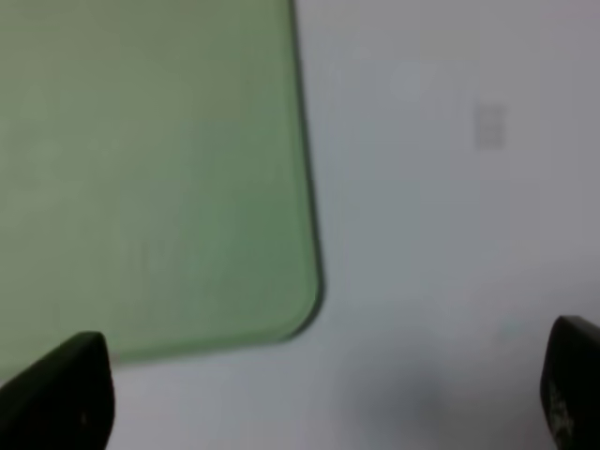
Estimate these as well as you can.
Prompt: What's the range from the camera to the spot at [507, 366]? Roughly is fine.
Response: Approximately 0.31 metres.

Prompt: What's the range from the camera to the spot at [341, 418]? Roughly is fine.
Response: Approximately 0.31 metres.

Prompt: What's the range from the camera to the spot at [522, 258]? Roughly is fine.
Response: Approximately 0.32 metres.

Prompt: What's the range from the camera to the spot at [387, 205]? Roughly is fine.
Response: Approximately 0.32 metres.

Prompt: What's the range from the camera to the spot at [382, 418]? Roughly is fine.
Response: Approximately 0.31 metres.

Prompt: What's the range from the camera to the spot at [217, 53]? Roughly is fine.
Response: Approximately 0.35 metres.

